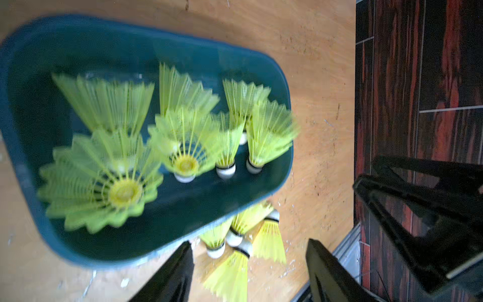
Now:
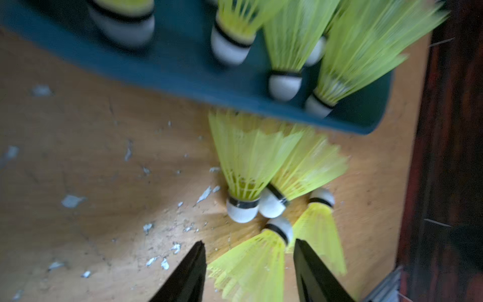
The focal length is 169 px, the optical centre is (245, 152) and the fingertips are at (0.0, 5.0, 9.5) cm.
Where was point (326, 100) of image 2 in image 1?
[256, 165]
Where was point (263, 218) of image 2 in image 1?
[231, 247]
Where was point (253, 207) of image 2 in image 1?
[220, 248]
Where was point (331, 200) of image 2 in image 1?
[276, 216]
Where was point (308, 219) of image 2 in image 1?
[262, 234]
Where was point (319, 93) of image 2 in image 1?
[251, 162]
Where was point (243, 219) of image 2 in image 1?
[218, 255]
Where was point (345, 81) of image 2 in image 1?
[262, 157]
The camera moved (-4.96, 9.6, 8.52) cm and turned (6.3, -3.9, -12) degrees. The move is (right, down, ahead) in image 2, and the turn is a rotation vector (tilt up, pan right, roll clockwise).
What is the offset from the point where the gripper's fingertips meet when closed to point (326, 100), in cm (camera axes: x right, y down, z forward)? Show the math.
Same point in image 1: (256, 165)
Lens distortion: small
Corrected for the turn = (256, 165) rotated by (-6.3, 3.9, 12) degrees = (263, 187)
Disparity in y = 187 − 100 = 87 px
Pixels from centre = 187 − 152 = 35 px
Depth = (focal length × move down − pixels from centre × move ahead) / disparity = (169 × 9.6 − 35 × 8.52) / 87 = (1622.4 − 298.2) / 87 = 1324.2 / 87 = 15.2 cm
Right of the camera ≈ 7.3 cm
Down from the camera ≈ -4.3 cm
Offset = (right, down, depth) − fingertips = (7.3, -4.3, 15.2) − (0.0, 5.0, 9.5) = (7.3, -9.3, 5.7) cm
Would the fingertips close on that exact spot? no
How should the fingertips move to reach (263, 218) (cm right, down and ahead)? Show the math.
Same point in image 1: (231, 247)
Lens distortion: small, but non-square pixels can throw off triangulation
Estimated depth ≈ 16.8 cm
Right of the camera ≈ 1.8 cm
Down from the camera ≈ 6.2 cm
Offset = (right, down, depth) − fingertips = (1.8, 6.2, 16.8) − (0.0, 5.0, 9.5) = (1.8, 1.2, 7.3) cm
Would the fingertips close on that exact spot? no
